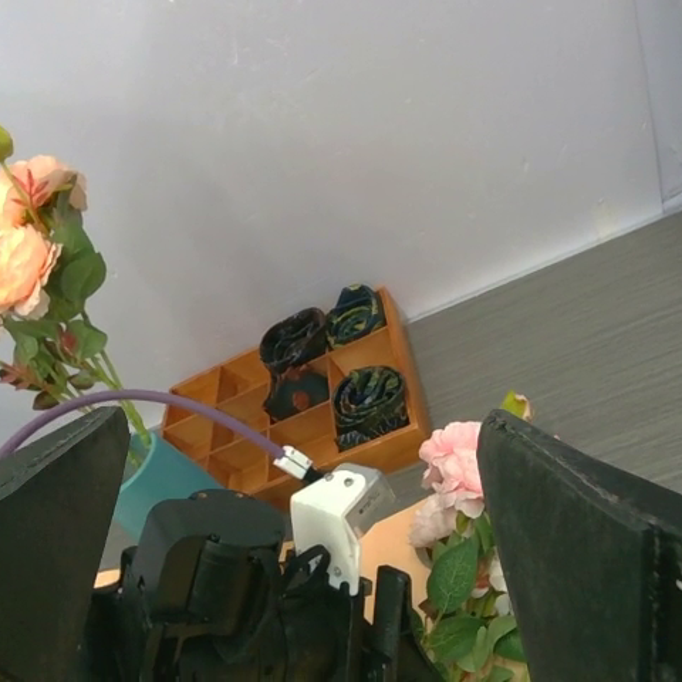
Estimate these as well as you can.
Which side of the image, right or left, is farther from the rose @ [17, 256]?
Right
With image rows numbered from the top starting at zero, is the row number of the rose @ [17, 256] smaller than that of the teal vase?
Yes
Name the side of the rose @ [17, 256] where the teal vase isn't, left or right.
Left
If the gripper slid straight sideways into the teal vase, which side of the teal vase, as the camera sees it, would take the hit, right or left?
Right
